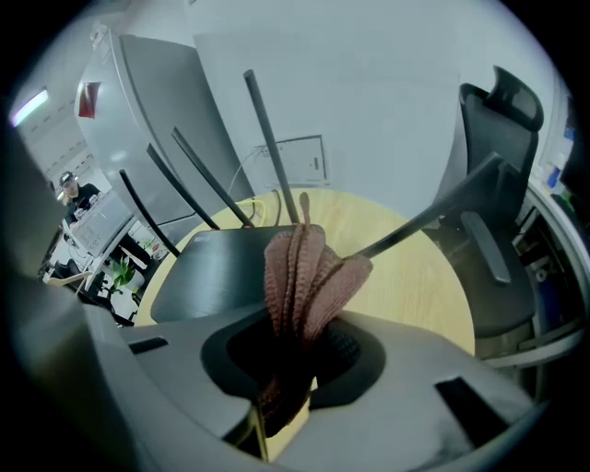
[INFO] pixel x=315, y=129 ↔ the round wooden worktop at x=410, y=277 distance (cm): 52
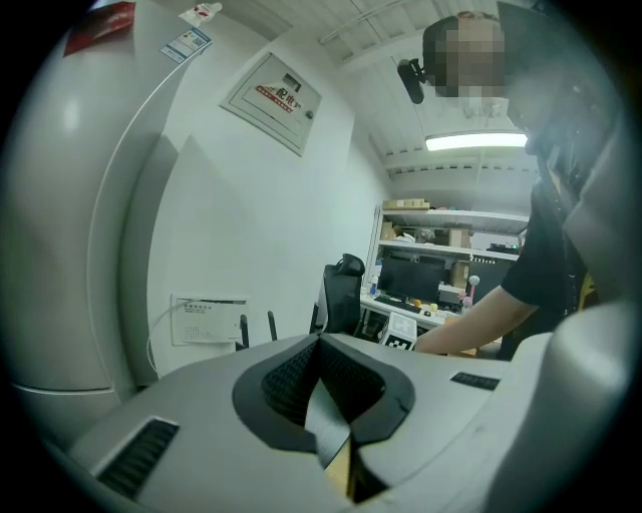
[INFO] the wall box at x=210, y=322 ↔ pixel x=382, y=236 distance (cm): 202
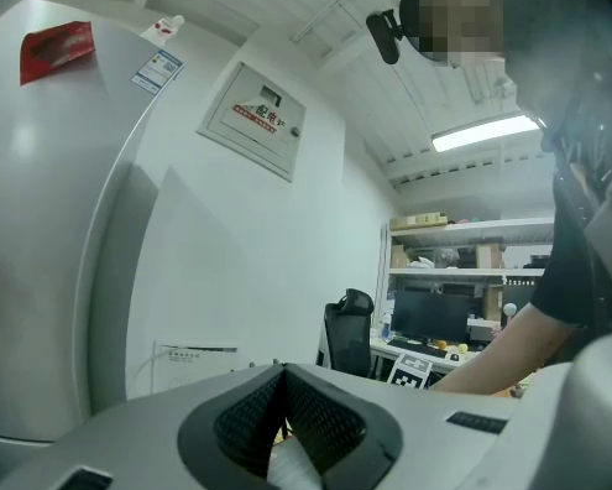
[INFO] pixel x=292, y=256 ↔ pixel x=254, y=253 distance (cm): 21
